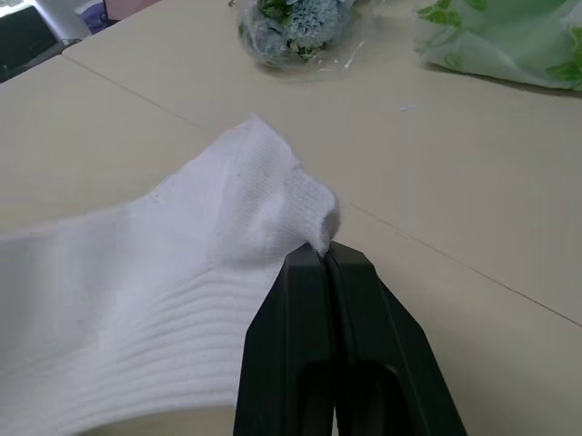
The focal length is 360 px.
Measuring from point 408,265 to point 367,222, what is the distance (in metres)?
0.039

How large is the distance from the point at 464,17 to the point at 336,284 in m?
0.289

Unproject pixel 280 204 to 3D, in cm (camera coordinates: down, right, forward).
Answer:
(-0.3, -0.3, 10.0)

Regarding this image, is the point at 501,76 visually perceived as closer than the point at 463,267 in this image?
No

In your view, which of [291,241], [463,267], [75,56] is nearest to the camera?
[291,241]

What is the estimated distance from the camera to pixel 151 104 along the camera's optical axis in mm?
384

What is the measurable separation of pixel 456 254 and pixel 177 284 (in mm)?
149

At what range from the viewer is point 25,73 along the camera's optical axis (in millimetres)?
539

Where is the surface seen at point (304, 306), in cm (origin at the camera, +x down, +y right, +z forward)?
(1.6, 0.2, 6.5)

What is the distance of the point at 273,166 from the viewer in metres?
0.108

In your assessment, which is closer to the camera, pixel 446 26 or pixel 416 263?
pixel 416 263

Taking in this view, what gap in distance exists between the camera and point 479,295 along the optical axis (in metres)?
0.179

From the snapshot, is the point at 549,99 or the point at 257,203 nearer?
the point at 257,203

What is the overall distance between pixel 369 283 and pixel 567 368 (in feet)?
0.465

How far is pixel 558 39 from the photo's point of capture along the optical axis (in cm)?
24.1

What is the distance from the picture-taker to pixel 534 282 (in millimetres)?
178

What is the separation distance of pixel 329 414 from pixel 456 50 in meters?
0.309

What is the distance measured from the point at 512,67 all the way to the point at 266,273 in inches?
10.52

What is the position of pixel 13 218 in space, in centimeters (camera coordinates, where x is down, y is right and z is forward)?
(0.1, -23.0, 29.2)

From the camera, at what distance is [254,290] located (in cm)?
11.1

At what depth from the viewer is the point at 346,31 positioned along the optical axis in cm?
33.6

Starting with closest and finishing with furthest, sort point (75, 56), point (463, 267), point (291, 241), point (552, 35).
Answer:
point (291, 241)
point (463, 267)
point (552, 35)
point (75, 56)

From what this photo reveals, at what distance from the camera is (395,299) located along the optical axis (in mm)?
69
